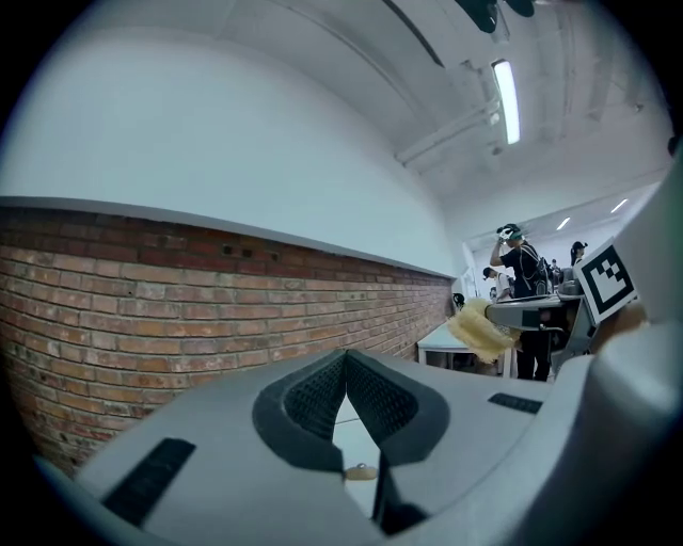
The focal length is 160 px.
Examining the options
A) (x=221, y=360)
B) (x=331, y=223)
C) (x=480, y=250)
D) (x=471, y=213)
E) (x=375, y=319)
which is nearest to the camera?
(x=221, y=360)

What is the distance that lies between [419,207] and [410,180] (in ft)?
1.253

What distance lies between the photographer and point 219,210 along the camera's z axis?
0.413 m

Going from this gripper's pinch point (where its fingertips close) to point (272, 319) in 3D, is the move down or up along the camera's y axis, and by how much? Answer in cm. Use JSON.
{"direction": "down", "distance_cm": 13.9}

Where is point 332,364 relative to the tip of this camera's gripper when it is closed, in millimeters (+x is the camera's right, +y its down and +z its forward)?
(-15, 3, -20)

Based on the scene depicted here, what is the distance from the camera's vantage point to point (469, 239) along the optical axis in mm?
2595

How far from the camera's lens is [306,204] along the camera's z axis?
0.654 m

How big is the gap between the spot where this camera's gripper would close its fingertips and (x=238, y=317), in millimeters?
571

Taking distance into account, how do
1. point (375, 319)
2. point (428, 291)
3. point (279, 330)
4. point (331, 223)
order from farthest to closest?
point (428, 291) → point (375, 319) → point (331, 223) → point (279, 330)

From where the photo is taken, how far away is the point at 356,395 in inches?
3.49

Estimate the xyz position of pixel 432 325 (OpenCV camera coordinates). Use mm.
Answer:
(1034, 635, 1683)

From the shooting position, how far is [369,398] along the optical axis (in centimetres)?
7.8

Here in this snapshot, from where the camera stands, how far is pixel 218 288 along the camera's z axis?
0.486 metres

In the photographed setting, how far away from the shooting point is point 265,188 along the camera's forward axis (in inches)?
21.04

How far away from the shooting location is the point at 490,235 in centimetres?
240.8

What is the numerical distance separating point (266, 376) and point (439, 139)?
2.320 metres

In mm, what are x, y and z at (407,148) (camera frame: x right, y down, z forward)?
(752, -1454, 1567)

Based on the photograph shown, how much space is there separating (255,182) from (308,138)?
501 mm

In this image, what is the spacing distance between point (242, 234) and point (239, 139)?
40.2 cm

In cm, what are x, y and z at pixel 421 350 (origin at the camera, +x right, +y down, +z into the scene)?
(68.9, 70.6, 127.3)

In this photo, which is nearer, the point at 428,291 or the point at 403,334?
the point at 403,334

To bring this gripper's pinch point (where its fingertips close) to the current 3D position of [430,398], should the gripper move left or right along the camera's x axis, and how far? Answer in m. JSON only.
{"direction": "right", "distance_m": 0.028}

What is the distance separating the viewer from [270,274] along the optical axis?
0.631 meters

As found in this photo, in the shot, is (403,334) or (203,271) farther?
(403,334)

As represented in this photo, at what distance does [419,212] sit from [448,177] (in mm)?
1602

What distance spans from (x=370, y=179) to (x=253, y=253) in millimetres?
964

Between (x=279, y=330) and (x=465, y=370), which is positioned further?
(x=465, y=370)
